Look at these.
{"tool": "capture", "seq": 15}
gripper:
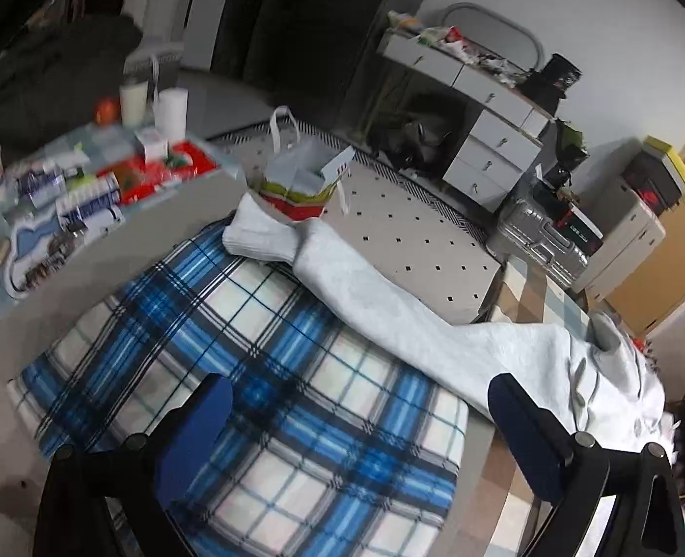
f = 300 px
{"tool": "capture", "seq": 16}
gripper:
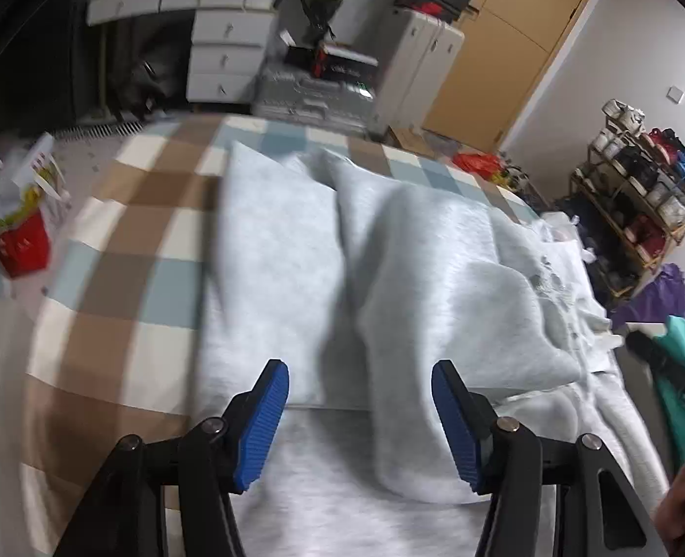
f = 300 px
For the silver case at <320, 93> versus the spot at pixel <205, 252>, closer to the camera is the spot at pixel <205, 252>.
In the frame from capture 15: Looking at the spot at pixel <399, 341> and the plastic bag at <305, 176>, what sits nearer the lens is the spot at pixel <399, 341>.
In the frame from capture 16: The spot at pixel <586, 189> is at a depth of 1088 millimeters.
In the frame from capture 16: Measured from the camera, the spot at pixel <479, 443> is 64 millimeters away.
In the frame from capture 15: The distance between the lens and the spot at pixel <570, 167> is 986 millimeters.
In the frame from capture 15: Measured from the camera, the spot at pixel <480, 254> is 1084 millimeters away.
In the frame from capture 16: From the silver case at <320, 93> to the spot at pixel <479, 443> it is 1196 millimeters.
